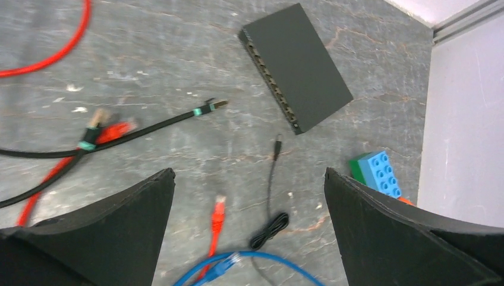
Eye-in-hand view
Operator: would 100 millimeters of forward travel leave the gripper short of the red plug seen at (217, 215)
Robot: nope
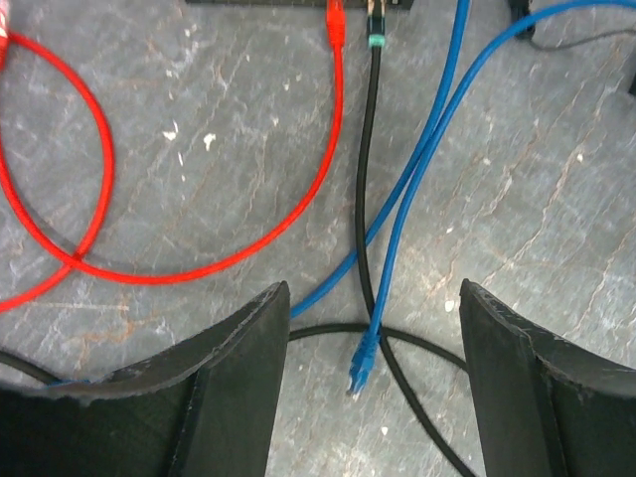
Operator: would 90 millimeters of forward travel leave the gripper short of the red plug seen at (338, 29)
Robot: yep
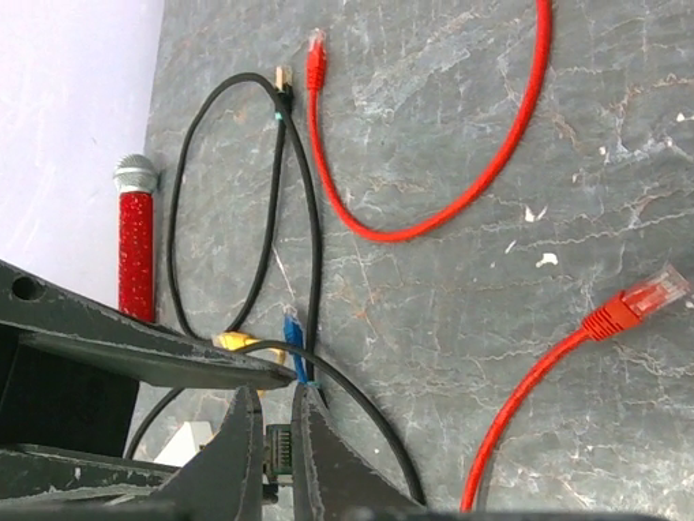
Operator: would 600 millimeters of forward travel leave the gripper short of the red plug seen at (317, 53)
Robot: nope
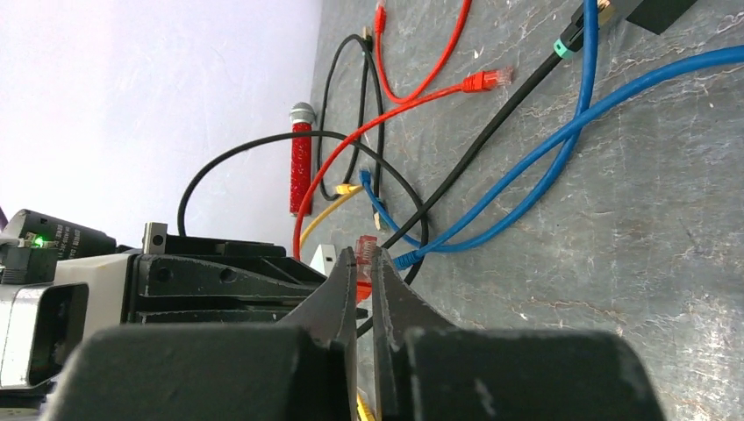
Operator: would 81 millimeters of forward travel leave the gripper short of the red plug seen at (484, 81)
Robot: yep
